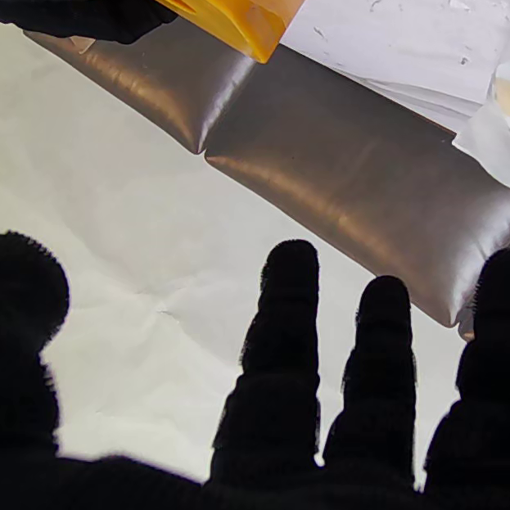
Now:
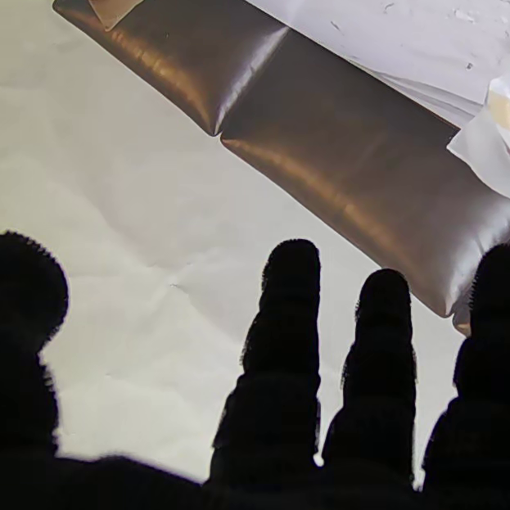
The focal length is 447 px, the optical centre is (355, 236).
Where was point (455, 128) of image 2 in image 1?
[450, 132]
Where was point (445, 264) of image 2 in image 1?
[446, 271]
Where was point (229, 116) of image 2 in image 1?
[213, 133]
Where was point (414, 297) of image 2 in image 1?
[415, 306]
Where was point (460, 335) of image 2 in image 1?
[463, 341]
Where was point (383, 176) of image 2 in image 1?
[376, 185]
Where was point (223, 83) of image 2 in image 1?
[205, 99]
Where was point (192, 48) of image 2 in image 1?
[171, 66]
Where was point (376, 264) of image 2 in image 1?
[374, 274]
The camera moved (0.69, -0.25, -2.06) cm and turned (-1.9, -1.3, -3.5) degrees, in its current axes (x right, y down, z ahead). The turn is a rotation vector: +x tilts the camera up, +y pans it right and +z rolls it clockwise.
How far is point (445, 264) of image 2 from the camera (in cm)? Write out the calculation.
In image 1: (446, 271)
Lens distortion: small
Without the rotation = (446, 271) rotated by (1.9, 1.3, 3.5) degrees = (455, 262)
Parallax in x = 455 - 445 = 10 px
Pixels from centre = 455 - 355 = 100 px
Depth = (focal length * move right - pixels from centre * move ahead) / parallax = (447 * 0.69 - 100 * (-2.06)) / 10 = (308.43 - (-206)) / 10 = 514.43 / 10 = 51.4 cm
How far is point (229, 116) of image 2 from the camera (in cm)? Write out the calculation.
In image 1: (213, 133)
Lens distortion: small
Without the rotation = (213, 133) rotated by (1.9, 1.3, 3.5) degrees = (230, 110)
Parallax in y = 110 - 116 = -6 px, too small to triangulate
Depth ~ 60.6 cm
